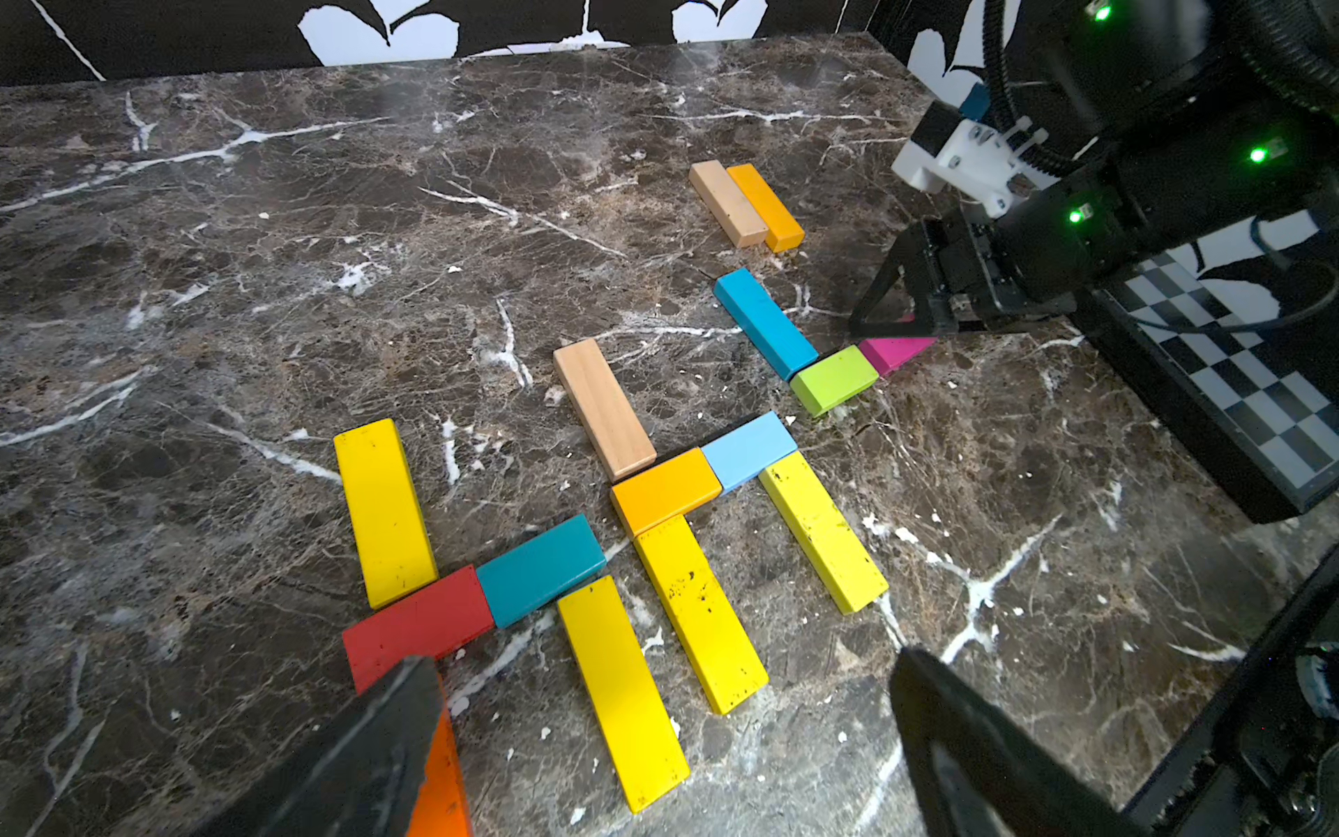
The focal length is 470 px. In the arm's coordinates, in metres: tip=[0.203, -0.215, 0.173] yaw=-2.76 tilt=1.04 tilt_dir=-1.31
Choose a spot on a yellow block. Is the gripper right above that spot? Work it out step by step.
Yellow block: pixel (622, 688)
Going straight down, the gripper lands at: (598, 699)
Offset right in the picture ≈ 0.010 m
Offset up in the picture ≈ 0.004 m
Picture right, in the arm's axes = (cos(yaw), sin(yaw)) = (cos(-2.76), sin(-2.76)) = (-0.928, -0.372)
Picture up, in the arm's axes = (-sin(yaw), cos(yaw)) = (0.372, -0.928)
Move = offset right · picture right + offset up · picture up = 0.010 · (-0.928, -0.372) + 0.004 · (0.372, -0.928) = (-0.008, -0.007) m
Goal = tip + move = (0.203, -0.215) + (-0.008, -0.007) = (0.195, -0.222) m
Distance to move = √((-0.008)² + (-0.007)²) = 0.011 m
Lined up (within 0.02 m)? 0.011 < 0.02, so yes
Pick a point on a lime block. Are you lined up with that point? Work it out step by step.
Lime block: pixel (833, 377)
Going straight down, the gripper lands at: (598, 699)
Offset right in the picture ≈ 0.155 m
Offset up in the picture ≈ 0.185 m
Picture right, in the arm's axes = (cos(yaw), sin(yaw)) = (cos(-2.76), sin(-2.76)) = (-0.928, -0.372)
Picture up, in the arm's axes = (-sin(yaw), cos(yaw)) = (0.372, -0.928)
Move = offset right · picture right + offset up · picture up = 0.155 · (-0.928, -0.372) + 0.185 · (0.372, -0.928) = (-0.075, -0.229) m
Goal = tip + move = (0.203, -0.215) + (-0.075, -0.229) = (0.128, -0.444) m
Distance to move = √((-0.075)² + (-0.229)²) = 0.241 m
Lined up (within 0.02 m)? 0.241 ≥ 0.02, so no
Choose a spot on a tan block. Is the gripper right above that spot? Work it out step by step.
Tan block: pixel (602, 411)
Going straight down, the gripper lands at: (598, 699)
Offset right in the picture ≈ -0.007 m
Offset up in the picture ≈ 0.144 m
Picture right, in the arm's axes = (cos(yaw), sin(yaw)) = (cos(-2.76), sin(-2.76)) = (-0.928, -0.372)
Picture up, in the arm's axes = (-sin(yaw), cos(yaw)) = (0.372, -0.928)
Move = offset right · picture right + offset up · picture up = -0.007 · (-0.928, -0.372) + 0.144 · (0.372, -0.928) = (0.060, -0.131) m
Goal = tip + move = (0.203, -0.215) + (0.060, -0.131) = (0.263, -0.346) m
Distance to move = √(0.060² + (-0.131)²) = 0.144 m
Lined up (within 0.02 m)? 0.144 ≥ 0.02, so no
